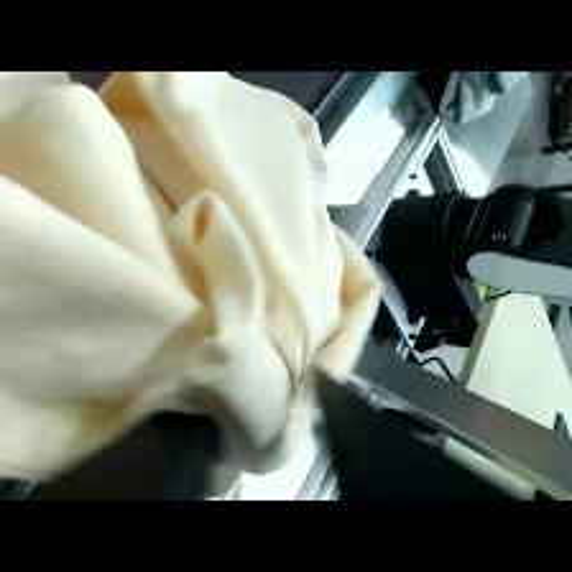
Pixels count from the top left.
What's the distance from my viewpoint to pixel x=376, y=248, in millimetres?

630

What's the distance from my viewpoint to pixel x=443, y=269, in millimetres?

606

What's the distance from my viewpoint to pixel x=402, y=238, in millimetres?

623

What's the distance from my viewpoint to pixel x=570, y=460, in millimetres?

368

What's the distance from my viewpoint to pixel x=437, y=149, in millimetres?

748

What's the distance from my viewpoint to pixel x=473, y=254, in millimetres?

577

